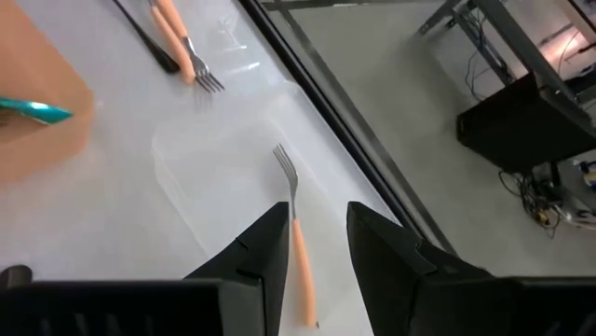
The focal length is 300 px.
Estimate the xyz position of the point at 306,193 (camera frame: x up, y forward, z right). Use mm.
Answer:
(-35, 382, 13)

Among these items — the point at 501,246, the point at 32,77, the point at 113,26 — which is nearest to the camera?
the point at 32,77

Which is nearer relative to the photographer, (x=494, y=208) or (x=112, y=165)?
(x=112, y=165)

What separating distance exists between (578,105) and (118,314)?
9.173 ft

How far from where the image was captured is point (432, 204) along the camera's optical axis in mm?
1849

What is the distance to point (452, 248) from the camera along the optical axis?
177.1cm

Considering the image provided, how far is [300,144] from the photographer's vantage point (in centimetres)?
40.7

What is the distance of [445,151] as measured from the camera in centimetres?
213.9

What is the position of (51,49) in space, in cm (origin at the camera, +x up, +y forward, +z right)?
(9.5, 24.8, -20.1)

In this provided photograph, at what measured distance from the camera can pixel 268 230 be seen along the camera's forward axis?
0.082 m

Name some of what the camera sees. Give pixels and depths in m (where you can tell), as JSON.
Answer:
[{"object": "orange-handled fork", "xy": [296, 234], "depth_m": 0.340}, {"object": "clear tray", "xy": [209, 154]}]

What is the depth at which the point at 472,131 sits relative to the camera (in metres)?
2.170

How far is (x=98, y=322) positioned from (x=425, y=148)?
2205 millimetres

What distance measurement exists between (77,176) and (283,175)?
0.694 ft

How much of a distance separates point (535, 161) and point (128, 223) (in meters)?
2.785

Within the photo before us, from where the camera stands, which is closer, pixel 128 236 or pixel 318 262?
pixel 128 236

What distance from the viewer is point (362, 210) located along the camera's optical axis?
3.78 inches

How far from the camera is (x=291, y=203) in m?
0.364
